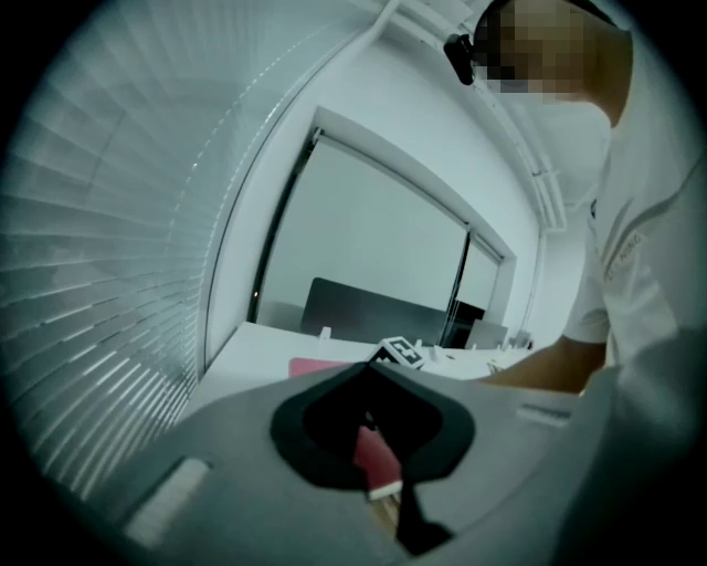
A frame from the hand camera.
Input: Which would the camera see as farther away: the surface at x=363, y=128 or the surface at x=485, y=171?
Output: The surface at x=485, y=171
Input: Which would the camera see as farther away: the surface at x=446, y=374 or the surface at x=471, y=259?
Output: The surface at x=471, y=259
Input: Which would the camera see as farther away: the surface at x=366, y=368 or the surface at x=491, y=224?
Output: The surface at x=491, y=224
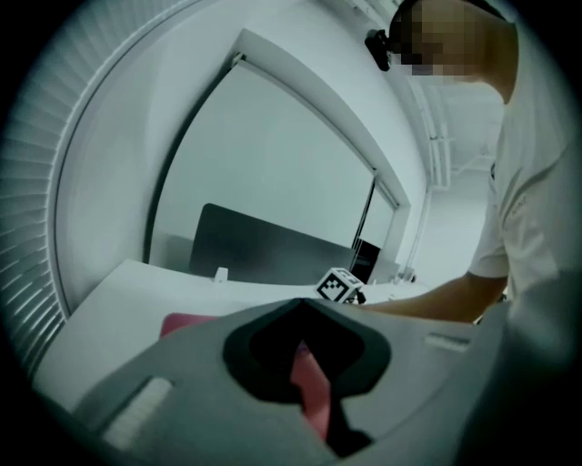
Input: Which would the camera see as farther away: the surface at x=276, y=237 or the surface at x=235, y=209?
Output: The surface at x=235, y=209
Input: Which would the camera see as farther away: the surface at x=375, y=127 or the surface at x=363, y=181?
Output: The surface at x=363, y=181
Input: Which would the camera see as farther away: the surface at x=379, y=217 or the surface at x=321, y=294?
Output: The surface at x=379, y=217
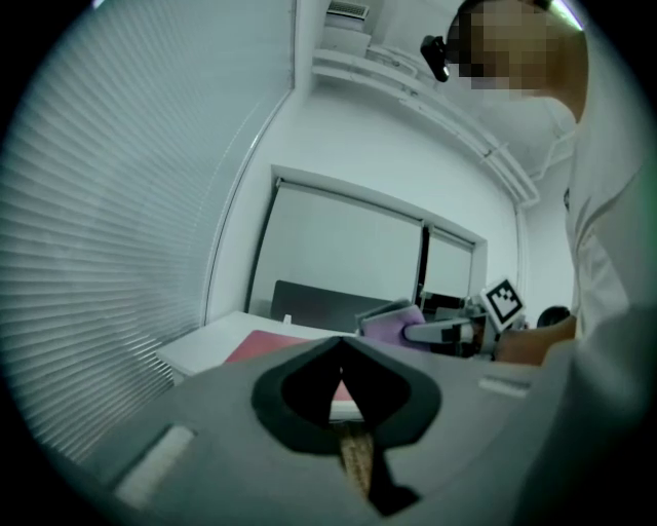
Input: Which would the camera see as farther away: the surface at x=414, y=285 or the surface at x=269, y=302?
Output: The surface at x=414, y=285
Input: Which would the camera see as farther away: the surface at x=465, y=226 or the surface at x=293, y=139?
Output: The surface at x=465, y=226
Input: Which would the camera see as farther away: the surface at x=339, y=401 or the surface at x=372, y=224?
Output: The surface at x=372, y=224
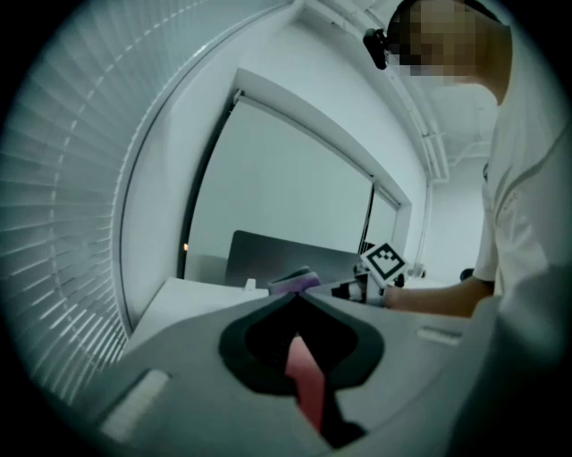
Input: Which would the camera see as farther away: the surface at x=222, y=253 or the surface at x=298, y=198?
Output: The surface at x=298, y=198
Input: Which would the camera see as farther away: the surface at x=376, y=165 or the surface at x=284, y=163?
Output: The surface at x=376, y=165
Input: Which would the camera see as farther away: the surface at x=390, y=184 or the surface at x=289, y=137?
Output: The surface at x=390, y=184
